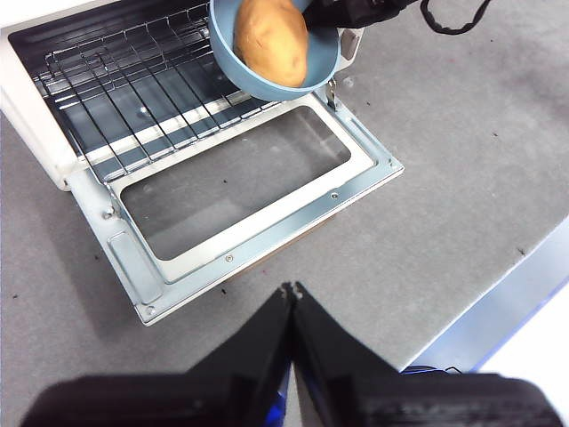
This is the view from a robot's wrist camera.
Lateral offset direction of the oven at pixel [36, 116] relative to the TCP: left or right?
Left.
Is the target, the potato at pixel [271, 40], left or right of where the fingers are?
Left.
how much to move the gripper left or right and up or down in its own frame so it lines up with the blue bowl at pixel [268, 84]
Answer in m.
0.021 metres to the left / 0.053 metres up.
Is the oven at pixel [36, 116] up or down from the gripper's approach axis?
Up.
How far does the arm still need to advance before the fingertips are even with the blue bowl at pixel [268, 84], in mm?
254 millimetres.
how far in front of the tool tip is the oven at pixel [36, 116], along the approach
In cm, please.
20.3 centimetres.
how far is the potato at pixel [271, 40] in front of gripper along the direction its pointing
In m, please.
0.267 metres.
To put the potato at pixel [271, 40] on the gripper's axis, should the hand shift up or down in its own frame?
Up.
